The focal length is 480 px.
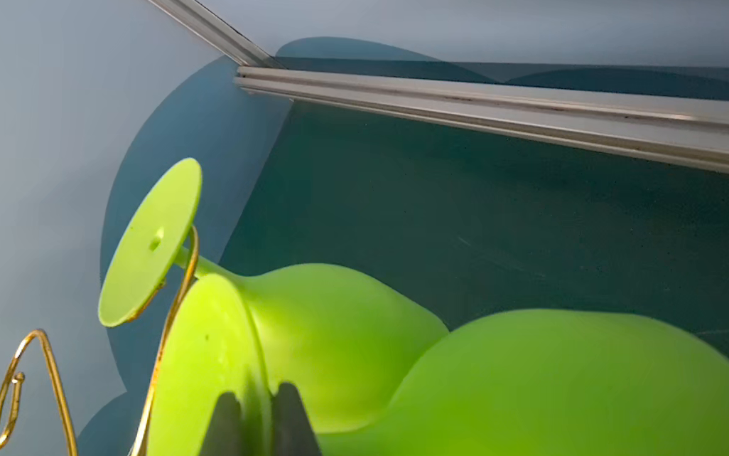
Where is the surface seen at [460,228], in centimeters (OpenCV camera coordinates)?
(8.5, -0.4, 50.2)

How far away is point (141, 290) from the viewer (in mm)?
181

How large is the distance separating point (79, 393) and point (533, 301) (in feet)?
2.237

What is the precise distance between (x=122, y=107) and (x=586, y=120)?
0.584 meters

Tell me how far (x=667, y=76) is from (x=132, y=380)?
80.0cm

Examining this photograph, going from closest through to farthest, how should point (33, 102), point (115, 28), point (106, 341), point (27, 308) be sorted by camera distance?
point (33, 102) < point (115, 28) < point (27, 308) < point (106, 341)

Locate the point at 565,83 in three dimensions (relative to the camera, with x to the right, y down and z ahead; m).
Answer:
(0.157, -0.113, 0.425)

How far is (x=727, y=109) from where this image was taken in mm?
324

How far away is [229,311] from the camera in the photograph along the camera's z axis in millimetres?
106

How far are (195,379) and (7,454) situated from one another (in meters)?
0.817

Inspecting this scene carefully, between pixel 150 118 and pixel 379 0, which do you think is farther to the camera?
pixel 150 118

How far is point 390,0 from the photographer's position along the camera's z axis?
41.7 centimetres

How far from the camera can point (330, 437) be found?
13.0 centimetres

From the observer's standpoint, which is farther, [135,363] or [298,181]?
[135,363]

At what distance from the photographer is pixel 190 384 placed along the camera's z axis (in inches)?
4.89

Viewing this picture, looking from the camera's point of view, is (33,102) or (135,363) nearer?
(33,102)

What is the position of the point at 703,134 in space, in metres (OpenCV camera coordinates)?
(0.190, -0.055, 0.329)

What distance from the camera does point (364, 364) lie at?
9.29 inches

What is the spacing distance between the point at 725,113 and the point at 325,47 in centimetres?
39.3

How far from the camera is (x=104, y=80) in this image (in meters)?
0.614

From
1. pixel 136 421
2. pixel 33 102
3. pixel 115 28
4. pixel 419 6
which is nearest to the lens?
pixel 419 6

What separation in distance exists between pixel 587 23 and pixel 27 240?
0.701 m

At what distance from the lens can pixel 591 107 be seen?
37.1 centimetres
